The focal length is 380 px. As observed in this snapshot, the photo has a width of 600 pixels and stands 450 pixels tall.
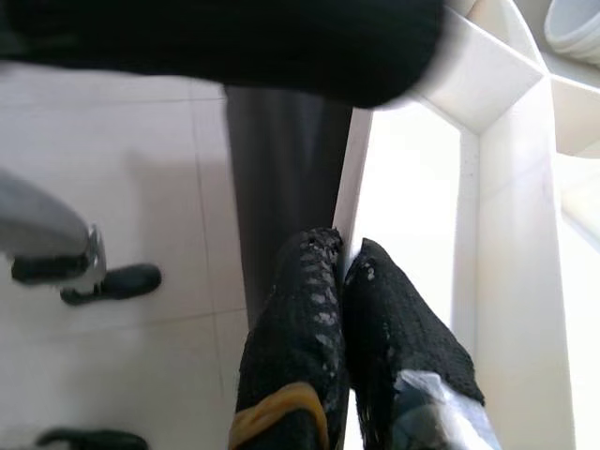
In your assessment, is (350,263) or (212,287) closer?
(350,263)

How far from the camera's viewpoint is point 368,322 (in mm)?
66

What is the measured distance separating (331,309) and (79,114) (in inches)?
39.09

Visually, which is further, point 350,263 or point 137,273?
point 137,273

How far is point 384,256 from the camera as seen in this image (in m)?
0.082

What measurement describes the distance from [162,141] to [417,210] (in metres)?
0.823

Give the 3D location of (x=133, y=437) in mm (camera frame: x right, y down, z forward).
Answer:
(-283, 366, 638)

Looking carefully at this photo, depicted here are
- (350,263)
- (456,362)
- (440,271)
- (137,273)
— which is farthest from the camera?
(137,273)

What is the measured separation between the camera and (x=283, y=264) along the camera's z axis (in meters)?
0.071

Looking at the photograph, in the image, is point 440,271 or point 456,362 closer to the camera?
point 456,362

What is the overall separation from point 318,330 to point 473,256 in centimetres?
12.9

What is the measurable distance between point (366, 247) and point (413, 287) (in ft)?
0.049

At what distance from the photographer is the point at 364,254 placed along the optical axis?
0.082m

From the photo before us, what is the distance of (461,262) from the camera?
0.161 meters

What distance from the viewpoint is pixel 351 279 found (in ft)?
0.257

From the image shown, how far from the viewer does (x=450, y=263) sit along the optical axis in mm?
157

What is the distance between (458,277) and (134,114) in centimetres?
89.9

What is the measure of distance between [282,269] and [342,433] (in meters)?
0.029

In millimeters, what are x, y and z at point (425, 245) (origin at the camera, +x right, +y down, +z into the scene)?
(49, 10, 152)

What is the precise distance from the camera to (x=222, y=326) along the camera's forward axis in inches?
28.93

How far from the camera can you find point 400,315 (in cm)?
6.3

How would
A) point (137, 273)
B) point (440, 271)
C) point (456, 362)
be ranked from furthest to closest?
1. point (137, 273)
2. point (440, 271)
3. point (456, 362)

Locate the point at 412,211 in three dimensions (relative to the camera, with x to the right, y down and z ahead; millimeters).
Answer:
(45, -4, 152)
